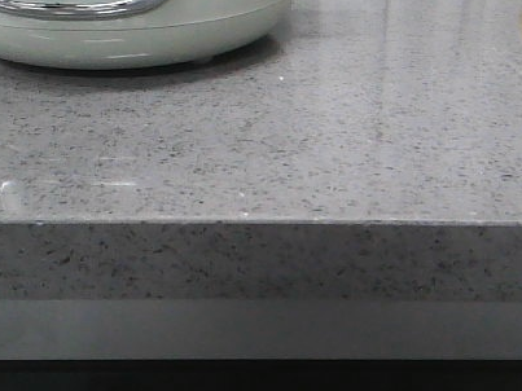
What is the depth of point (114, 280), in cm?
26.1
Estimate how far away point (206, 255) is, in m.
0.256
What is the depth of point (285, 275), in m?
0.260
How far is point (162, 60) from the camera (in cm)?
37.0
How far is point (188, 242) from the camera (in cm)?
25.4
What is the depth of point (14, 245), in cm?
25.5
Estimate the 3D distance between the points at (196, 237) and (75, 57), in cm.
15.4
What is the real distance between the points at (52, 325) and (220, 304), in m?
0.079
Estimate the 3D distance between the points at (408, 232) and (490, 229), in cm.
3.2
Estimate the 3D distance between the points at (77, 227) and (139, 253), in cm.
2.7
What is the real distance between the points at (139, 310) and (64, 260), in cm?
5.1
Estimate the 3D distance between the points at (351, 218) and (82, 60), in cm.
18.8
